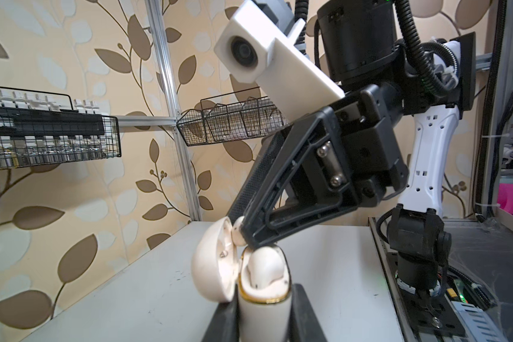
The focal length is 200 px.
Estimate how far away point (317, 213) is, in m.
0.125
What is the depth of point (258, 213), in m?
0.107
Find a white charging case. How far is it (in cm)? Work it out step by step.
Pixel: (264, 323)
Endpoints: (207, 230), (287, 330)
Apparent span = sqrt((287 - 207)^2 + (330 - 230)^2) = 128 px
Real span: about 4.7 cm
Distance from the camera = focal length * real span / apparent span = 200 * 4.7 / 128 = 7.3 cm
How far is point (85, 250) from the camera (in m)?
0.547
